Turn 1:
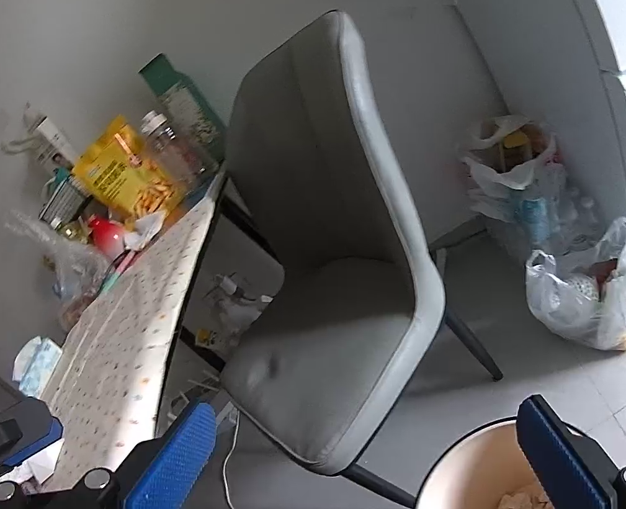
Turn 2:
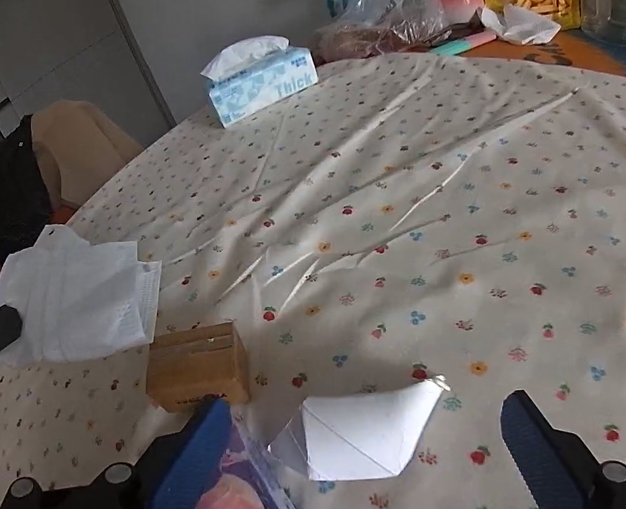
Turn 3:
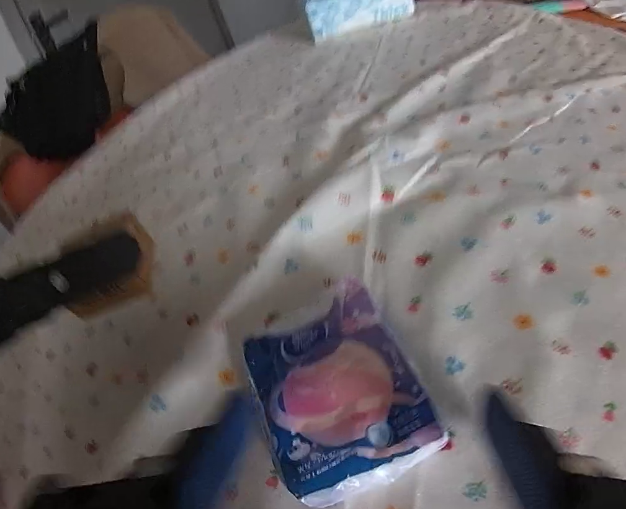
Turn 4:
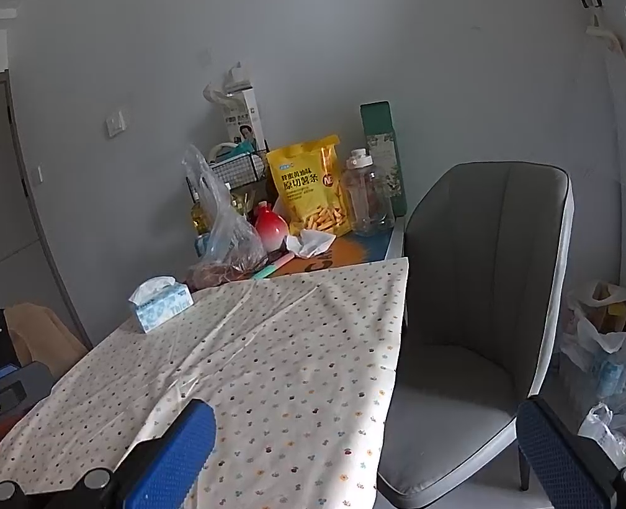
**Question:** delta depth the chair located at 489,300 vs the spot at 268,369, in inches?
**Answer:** 11.7

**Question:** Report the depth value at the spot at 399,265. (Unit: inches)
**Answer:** 29.7

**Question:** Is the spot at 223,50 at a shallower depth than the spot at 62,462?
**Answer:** no

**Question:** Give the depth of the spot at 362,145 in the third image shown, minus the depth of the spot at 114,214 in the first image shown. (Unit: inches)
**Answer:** -26.8

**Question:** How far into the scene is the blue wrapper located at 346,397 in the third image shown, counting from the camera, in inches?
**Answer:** 4.7

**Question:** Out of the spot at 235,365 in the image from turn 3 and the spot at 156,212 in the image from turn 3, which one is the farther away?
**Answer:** spot at 156,212 in the image from turn 3

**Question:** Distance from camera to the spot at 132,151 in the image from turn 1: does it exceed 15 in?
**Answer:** yes

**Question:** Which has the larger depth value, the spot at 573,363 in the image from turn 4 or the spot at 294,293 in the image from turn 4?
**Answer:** spot at 573,363 in the image from turn 4

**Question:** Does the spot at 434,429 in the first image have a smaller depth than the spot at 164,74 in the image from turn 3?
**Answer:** no

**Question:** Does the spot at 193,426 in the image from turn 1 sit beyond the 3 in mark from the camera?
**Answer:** yes

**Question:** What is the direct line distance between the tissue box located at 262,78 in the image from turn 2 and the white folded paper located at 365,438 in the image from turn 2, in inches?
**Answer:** 17.1

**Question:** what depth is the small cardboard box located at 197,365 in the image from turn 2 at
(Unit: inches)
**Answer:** 6.5

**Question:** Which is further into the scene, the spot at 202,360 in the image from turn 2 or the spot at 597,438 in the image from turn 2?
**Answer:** spot at 202,360 in the image from turn 2

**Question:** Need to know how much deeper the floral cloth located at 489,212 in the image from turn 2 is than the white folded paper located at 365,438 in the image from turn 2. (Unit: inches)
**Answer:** 3.4

